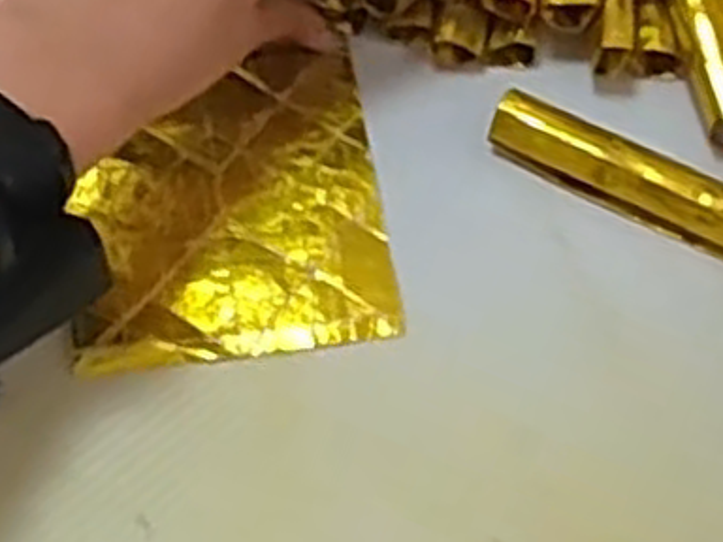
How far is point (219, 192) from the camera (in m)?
0.458
